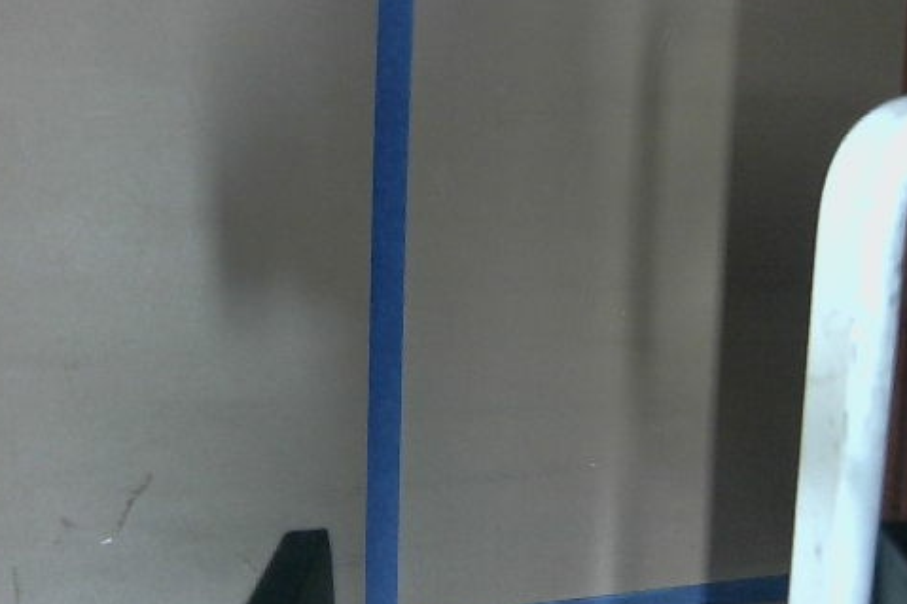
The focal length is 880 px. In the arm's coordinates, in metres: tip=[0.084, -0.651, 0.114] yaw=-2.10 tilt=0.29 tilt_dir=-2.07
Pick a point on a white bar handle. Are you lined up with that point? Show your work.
White bar handle: at (851, 396)
Where the gripper would land: (459, 382)
Error right in the image ≈ 0.029 m
Error up in the image ≈ 0.034 m
Image right, in the arm's axes = (cos(yaw), sin(yaw)) = (cos(-2.10), sin(-2.10)) = (-0.505, -0.863)
Image up, in the arm's axes = (-sin(yaw), cos(yaw)) = (0.863, -0.505)
Move = error right × image right + error up × image up = 0.029 × (-0.505, -0.863) + 0.034 × (0.863, -0.505) = (0.015, -0.042) m
Target = tip + move = (0.084, -0.651) + (0.015, -0.042) = (0.099, -0.693) m
Distance to move = √(0.015² + (-0.042)²) = 0.045 m
Lined up (within 0.02 m)? 0.045 ≥ 0.02, so no
